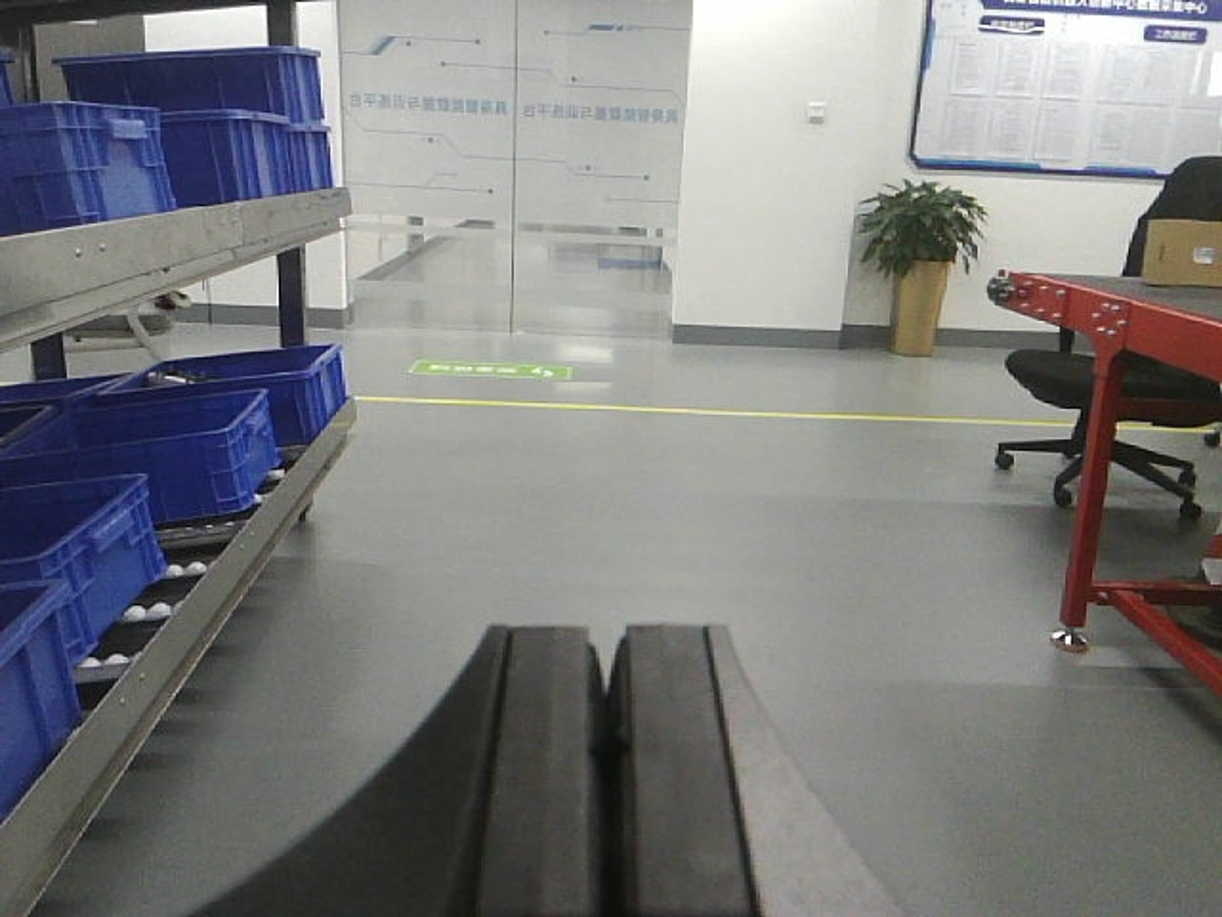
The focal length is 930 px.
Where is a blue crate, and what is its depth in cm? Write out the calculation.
Position in the image: (41, 707)
Edges: (41, 583), (41, 770)
Span in pixels = 770 - 583 = 187 px
Real span ≈ 20.4 cm
Depth = focal length * real span / span in pixels = 930 * 20.4 / 187 = 101.5 cm
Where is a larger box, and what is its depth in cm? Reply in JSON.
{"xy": [1180, 247], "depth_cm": 218.7}
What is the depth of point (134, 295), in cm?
119.4
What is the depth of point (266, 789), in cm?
152.4
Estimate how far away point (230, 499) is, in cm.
173.0
